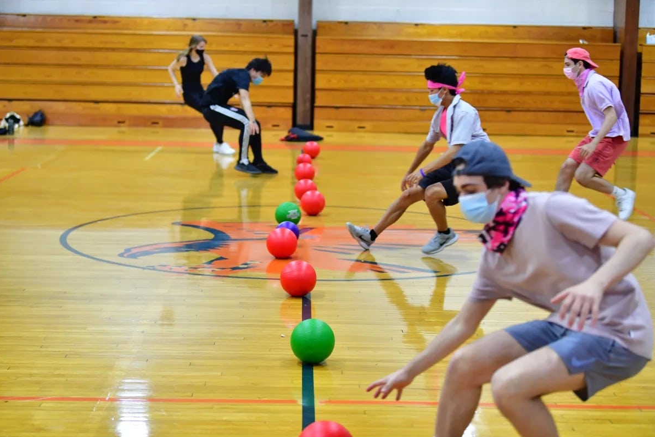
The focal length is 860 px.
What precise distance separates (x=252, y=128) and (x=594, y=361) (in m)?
9.47

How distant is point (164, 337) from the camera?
4.98 m

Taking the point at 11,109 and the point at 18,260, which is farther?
the point at 11,109

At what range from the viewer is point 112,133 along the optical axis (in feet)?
58.1

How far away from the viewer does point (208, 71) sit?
18467 mm

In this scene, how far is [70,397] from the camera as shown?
4.03 m

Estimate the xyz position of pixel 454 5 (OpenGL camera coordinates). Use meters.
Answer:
(2.92, 4.87, -19.59)

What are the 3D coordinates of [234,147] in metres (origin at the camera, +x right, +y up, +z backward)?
(-1.71, 1.32, -15.76)

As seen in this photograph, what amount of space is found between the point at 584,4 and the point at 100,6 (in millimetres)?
11072

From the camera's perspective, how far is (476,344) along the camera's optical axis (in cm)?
304

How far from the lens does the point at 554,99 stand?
1944 centimetres

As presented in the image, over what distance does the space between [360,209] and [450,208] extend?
3.54ft

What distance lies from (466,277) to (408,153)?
887cm

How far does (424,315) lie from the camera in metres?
5.56

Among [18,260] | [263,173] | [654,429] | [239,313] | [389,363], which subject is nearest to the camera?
[654,429]

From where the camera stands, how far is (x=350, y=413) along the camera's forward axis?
3.91 m

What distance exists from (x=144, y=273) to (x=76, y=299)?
0.83 meters

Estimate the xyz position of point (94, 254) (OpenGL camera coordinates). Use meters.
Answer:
(-1.94, -0.30, -7.09)

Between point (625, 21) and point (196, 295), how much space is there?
1588 cm

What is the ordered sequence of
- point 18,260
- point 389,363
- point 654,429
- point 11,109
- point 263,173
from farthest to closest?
point 11,109
point 263,173
point 18,260
point 389,363
point 654,429

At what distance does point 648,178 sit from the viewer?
12454 mm

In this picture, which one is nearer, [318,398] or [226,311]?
[318,398]

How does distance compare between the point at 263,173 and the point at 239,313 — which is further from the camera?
the point at 263,173
